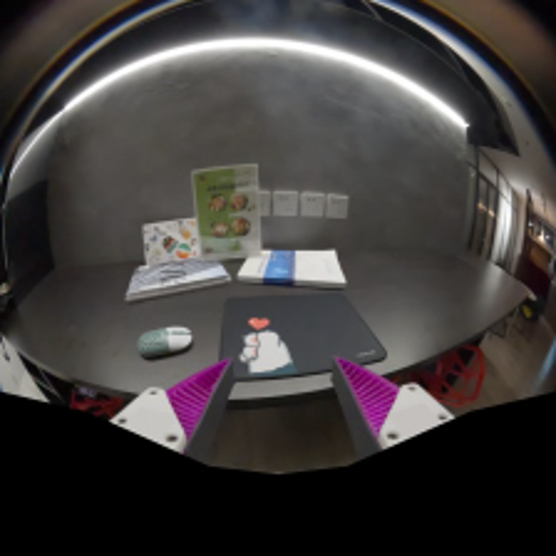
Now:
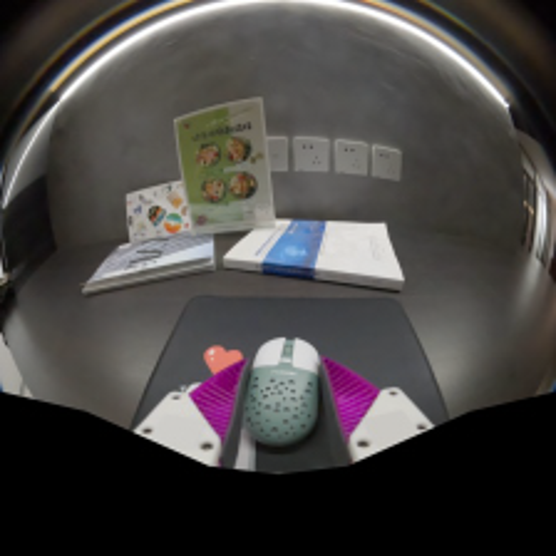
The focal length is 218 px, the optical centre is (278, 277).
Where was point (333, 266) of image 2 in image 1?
[305, 277]
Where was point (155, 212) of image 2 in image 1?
[168, 241]
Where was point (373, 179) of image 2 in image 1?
[327, 219]
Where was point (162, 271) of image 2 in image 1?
[192, 285]
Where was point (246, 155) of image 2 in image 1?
[245, 205]
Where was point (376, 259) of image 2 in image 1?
[328, 272]
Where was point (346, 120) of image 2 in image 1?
[310, 177]
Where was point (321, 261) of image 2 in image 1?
[297, 275]
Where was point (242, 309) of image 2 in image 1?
[259, 301]
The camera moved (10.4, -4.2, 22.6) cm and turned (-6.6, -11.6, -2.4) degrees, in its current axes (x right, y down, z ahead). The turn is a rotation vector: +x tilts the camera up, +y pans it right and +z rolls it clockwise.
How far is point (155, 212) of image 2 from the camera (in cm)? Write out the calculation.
Match in image 1: (168, 241)
Lens distortion: too large to triangulate
Estimated depth ≈ 50.8 cm
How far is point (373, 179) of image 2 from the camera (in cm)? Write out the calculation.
Match in image 1: (327, 219)
Lens distortion: too large to triangulate
Estimated depth ≈ 48.8 cm
